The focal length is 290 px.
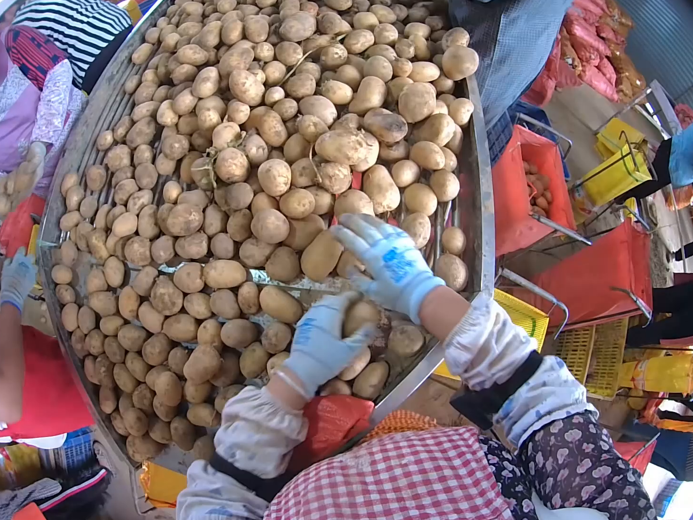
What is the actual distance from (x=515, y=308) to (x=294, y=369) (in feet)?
1.62

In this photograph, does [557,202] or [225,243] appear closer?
[225,243]

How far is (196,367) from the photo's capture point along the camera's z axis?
1.199 ft

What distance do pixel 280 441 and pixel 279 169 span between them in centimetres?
36.4

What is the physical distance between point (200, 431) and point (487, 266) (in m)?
0.57

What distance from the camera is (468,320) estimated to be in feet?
1.01

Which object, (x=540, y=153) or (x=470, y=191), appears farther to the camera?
(x=540, y=153)

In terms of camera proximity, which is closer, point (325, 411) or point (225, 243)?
point (325, 411)

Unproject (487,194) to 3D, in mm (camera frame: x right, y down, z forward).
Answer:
(244, -115, 454)

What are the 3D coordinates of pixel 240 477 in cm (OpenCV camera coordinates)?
(-12.2, 25.2, 25.2)

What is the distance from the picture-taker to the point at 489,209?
17.58 inches

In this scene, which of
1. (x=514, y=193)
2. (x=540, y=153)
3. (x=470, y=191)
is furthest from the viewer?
(x=540, y=153)

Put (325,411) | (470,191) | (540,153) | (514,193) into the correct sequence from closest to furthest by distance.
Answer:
(325,411) < (470,191) < (514,193) < (540,153)

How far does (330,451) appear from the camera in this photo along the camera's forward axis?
0.34 metres

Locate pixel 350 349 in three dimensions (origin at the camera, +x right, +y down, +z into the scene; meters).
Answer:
(0.006, 0.110, 0.350)

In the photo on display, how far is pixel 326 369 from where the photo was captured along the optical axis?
33.6 centimetres

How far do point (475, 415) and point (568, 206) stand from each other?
673 millimetres

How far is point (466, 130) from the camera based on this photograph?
0.51m

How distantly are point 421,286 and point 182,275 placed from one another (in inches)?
14.13

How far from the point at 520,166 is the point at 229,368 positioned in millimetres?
817

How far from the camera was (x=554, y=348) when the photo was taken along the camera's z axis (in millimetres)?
1119

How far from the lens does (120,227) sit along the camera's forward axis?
0.41 m

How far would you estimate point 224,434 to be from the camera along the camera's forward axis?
0.28m
